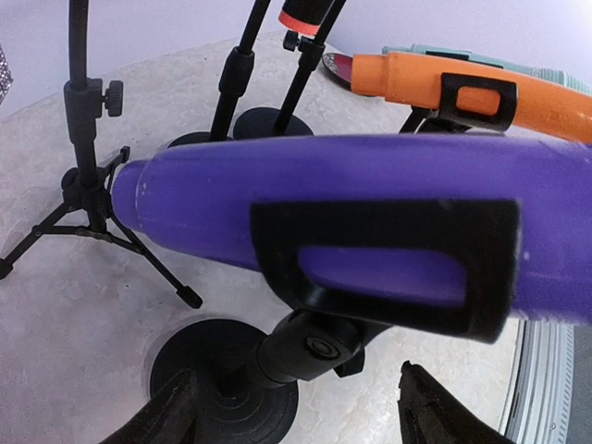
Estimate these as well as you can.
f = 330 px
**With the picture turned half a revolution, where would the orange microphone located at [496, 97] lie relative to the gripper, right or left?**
Left.

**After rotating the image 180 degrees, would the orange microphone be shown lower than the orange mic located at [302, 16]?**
No.

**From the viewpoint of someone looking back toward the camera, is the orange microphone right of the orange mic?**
No.

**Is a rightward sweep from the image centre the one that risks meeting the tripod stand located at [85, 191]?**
No.

